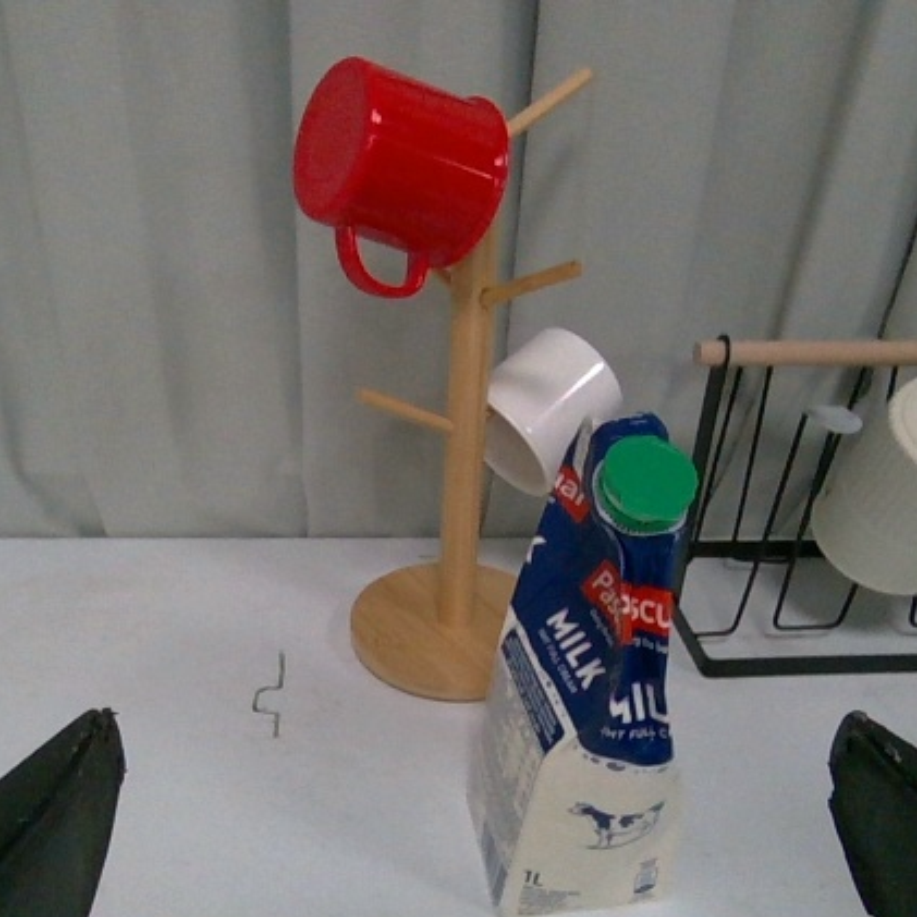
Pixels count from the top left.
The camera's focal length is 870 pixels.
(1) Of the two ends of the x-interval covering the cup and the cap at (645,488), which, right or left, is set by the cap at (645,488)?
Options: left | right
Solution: right
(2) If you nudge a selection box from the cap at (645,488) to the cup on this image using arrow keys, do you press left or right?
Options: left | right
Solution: left
